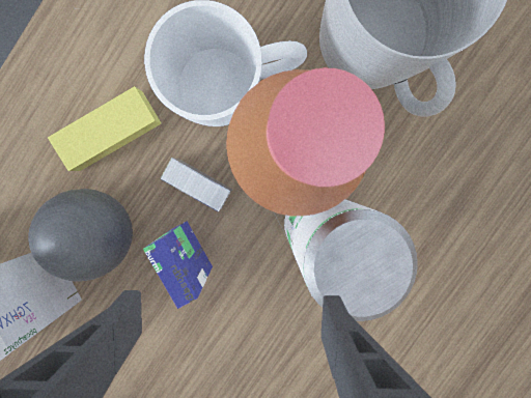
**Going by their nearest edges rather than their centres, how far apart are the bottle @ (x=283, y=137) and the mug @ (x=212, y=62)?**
approx. 0.008 m

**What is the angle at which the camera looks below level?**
approx. 85 deg

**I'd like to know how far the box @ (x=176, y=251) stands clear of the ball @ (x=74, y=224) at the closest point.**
approx. 0.022 m

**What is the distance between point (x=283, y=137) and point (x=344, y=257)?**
approx. 0.086 m

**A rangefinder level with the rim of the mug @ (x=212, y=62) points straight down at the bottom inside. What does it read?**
approx. 0.064 m

